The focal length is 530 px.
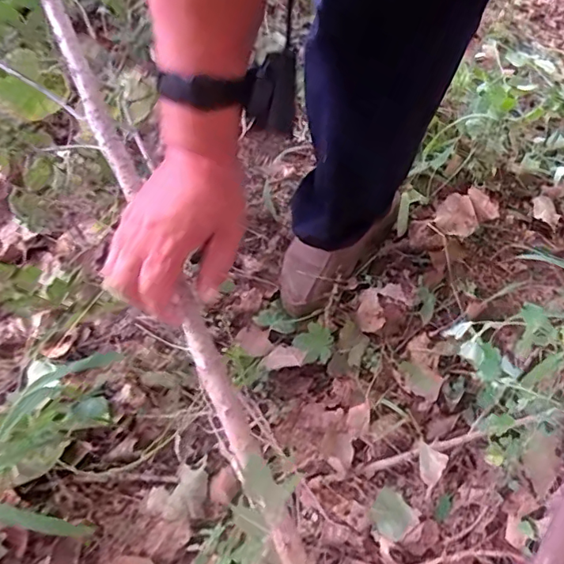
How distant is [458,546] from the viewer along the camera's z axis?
58.7cm

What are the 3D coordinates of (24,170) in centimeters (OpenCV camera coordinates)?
(-22.8, -11.0, 53.8)

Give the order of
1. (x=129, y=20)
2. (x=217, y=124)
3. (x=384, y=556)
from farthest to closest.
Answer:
(x=129, y=20) > (x=384, y=556) > (x=217, y=124)

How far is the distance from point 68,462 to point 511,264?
24.24 inches

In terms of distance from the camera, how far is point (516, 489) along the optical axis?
1.943ft

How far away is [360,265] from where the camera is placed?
30.39 inches

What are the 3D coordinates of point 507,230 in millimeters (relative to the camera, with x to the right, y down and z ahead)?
(361, -83, 774)

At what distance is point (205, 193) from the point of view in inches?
16.95

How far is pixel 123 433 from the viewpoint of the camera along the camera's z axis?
0.698 meters

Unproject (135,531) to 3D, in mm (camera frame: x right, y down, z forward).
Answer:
(-139, 253, 640)

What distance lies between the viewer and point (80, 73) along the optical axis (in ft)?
1.561

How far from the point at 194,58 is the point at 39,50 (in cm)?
35.6

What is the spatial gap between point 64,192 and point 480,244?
21.90 inches

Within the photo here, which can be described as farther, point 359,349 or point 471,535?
point 359,349

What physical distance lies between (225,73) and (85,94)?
0.139m

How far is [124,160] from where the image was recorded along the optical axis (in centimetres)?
49.1

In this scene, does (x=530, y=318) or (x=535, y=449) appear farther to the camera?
(x=530, y=318)

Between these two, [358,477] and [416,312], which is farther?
[416,312]

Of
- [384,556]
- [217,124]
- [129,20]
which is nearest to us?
[217,124]

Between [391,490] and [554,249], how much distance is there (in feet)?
1.413

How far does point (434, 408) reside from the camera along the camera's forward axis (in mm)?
648

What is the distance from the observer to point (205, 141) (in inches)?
16.27

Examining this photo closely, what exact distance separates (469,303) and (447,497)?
0.243m
